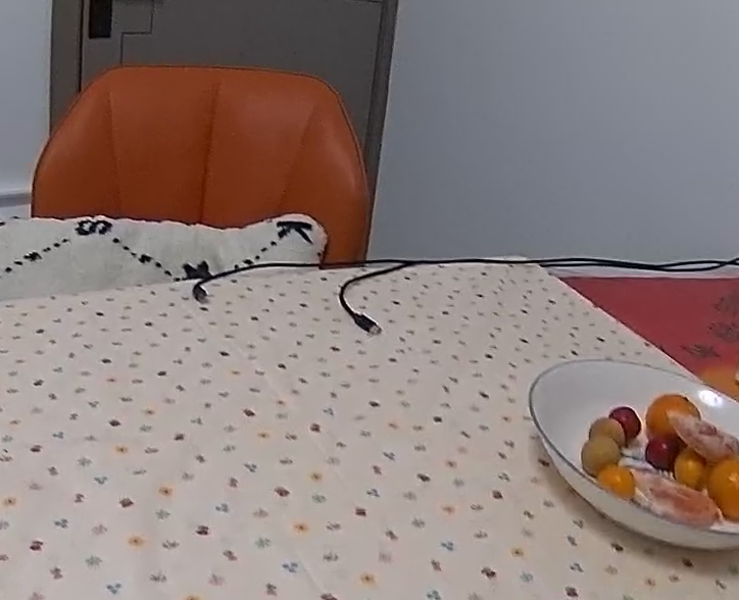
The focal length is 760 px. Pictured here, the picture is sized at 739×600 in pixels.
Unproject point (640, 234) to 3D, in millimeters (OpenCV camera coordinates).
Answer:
(485, -131, 1309)

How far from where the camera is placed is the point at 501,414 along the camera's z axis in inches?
20.97

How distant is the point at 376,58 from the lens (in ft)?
6.54

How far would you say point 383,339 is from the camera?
62.6 cm

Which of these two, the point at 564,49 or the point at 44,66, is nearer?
the point at 564,49

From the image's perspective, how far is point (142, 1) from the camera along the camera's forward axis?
5.423 ft

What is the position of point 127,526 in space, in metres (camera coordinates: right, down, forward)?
(-0.126, 0.115, 0.368)

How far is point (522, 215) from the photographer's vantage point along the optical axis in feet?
5.23

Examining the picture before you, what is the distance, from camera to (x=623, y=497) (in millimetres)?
388

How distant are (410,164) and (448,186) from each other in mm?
176

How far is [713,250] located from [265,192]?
0.72 metres

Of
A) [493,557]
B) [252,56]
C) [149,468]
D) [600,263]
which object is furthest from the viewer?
[252,56]

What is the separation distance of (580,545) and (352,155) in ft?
2.44

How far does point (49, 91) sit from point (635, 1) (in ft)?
4.17

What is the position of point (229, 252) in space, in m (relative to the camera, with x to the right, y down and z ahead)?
(-0.185, -0.066, 1.003)

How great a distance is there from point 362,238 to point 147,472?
673 mm

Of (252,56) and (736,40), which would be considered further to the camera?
(252,56)

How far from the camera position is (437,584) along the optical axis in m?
0.36

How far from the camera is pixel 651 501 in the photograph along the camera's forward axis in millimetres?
427

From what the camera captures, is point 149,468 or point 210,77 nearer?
point 149,468

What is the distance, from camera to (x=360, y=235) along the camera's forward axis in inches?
41.24

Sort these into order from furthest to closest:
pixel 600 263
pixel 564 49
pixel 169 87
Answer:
pixel 564 49 > pixel 169 87 > pixel 600 263

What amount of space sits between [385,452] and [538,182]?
118.3cm
